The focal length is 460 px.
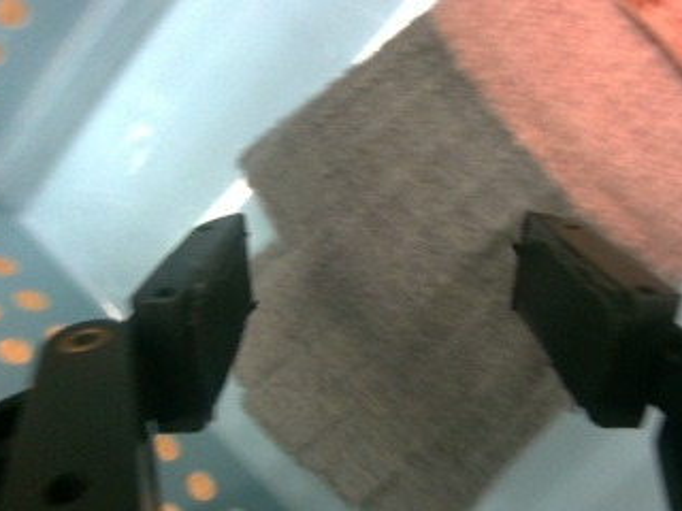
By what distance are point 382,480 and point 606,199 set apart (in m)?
0.10

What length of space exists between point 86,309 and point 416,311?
0.11 m

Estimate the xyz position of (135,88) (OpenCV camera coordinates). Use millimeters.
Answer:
(-69, -56, 157)

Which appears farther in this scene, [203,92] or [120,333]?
[203,92]

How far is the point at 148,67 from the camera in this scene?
15.5 cm

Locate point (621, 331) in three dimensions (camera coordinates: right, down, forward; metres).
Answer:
(0.043, 0.012, 0.070)

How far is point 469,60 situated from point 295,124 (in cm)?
5.5

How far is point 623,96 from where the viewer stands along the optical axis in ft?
0.40

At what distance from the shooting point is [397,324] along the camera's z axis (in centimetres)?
13.8

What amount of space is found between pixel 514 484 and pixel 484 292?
0.196 ft

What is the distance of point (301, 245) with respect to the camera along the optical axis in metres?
0.14

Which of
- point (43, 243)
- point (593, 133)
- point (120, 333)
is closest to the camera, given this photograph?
point (120, 333)

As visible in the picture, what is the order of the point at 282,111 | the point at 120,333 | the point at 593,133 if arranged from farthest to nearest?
the point at 282,111
the point at 593,133
the point at 120,333

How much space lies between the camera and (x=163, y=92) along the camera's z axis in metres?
0.15

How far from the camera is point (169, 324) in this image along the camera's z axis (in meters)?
0.07

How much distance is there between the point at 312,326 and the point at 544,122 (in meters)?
0.09

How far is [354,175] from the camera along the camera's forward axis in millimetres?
138

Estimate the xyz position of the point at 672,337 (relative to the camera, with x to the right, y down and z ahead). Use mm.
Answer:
(51, 13, 70)

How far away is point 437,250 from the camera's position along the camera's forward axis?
13.3 cm

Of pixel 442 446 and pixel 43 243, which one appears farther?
pixel 43 243

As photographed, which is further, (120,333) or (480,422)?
(480,422)

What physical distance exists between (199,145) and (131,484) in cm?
12.3

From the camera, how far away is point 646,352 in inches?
2.77
